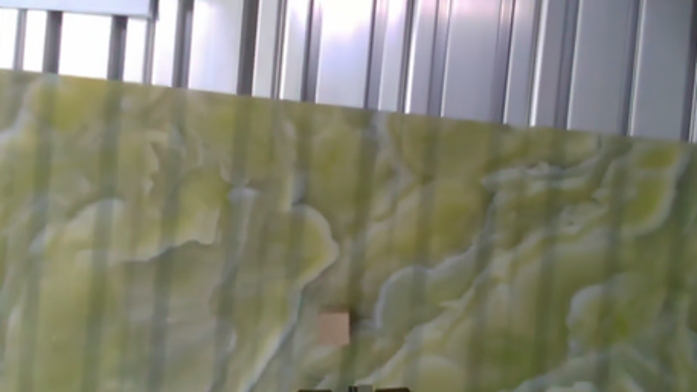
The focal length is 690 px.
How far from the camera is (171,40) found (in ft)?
1.44

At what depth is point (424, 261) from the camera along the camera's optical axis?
435 mm

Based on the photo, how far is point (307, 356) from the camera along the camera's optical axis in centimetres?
43.5

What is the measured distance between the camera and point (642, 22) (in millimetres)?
437

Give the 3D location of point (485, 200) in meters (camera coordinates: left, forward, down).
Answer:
(-0.087, 0.435, 0.003)

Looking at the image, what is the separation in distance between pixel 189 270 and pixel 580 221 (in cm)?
24.9

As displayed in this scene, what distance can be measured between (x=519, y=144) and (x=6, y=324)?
0.34m

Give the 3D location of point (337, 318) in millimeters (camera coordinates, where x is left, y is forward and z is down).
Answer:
(7, 434, 77)

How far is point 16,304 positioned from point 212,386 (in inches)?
5.22

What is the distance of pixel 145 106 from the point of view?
0.44m

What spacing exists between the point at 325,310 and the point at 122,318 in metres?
0.13

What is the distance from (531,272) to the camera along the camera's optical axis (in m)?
0.43

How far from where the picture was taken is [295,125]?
1.429ft

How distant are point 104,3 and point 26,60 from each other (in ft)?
0.20

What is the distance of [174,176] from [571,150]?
251 millimetres

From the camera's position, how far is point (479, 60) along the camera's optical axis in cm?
43.8

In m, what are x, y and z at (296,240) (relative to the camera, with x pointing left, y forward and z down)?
(0.033, 0.435, 0.028)

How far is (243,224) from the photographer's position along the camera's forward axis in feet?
1.43
